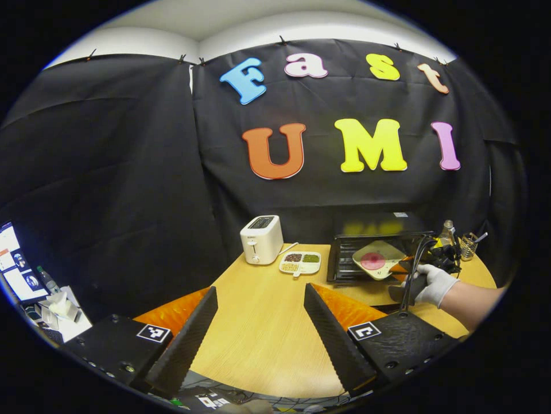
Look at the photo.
estimated depth of the spot at (402, 167) (metres): 0.691
estimated depth of the white toaster at (262, 238) (metres): 0.630
estimated depth of the spot at (192, 128) (metres): 0.780
estimated depth of the plate at (381, 256) (metres): 0.507
estimated depth of the wooden table at (264, 339) (metres): 0.322
